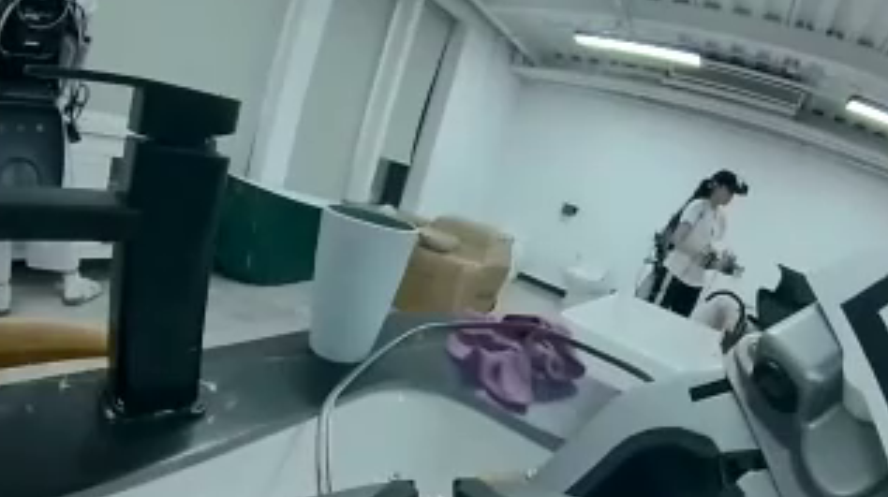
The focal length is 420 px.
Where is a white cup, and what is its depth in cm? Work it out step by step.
Position in the image: (361, 282)
Edges: (313, 276), (397, 290)
Span in the image = sqrt((397 - 313)^2 + (290 - 276)^2) = 85 px
Physical span ≈ 6.6 cm
Distance = focal length * physical span / span in the image = 420 * 6.6 / 85 = 32.6 cm
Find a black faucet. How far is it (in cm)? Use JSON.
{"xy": [164, 262], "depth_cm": 18.6}
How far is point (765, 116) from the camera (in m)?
3.46
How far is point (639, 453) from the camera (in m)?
0.13
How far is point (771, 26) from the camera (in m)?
2.48
